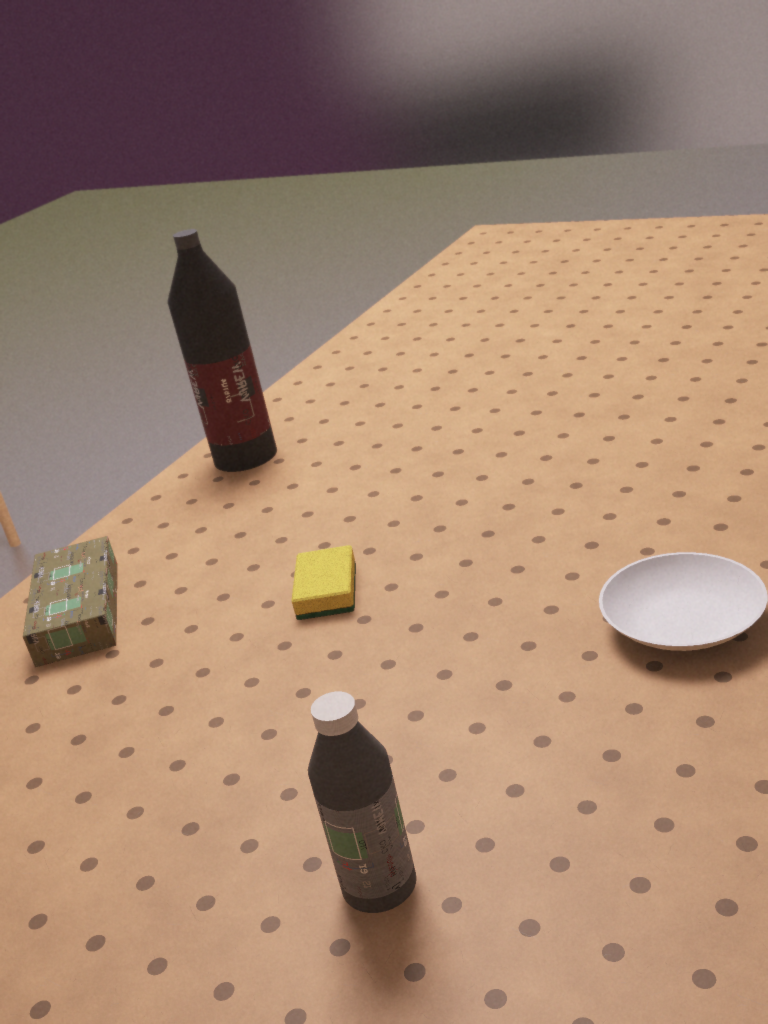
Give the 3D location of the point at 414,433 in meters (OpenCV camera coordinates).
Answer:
(0.041, -0.104, 1.492)

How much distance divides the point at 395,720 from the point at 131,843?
24.4 cm

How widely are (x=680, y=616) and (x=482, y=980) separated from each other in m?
0.42

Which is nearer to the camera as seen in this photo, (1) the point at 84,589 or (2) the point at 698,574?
(2) the point at 698,574

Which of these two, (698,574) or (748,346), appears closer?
(698,574)

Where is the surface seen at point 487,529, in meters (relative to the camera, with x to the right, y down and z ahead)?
(0.115, 0.019, 1.242)

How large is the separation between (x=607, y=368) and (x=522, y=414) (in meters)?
0.17

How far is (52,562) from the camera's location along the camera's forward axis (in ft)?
4.18

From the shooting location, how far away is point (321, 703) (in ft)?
2.47

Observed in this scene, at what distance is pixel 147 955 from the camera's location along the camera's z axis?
81.0 cm

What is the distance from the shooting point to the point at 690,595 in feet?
3.48

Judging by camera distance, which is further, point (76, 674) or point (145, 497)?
point (145, 497)

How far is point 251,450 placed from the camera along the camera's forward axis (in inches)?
58.22

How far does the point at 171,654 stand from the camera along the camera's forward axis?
1.14 metres

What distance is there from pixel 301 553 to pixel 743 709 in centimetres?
50.2

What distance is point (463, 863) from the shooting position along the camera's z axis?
32.69 inches

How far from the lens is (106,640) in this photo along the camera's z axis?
1169 mm
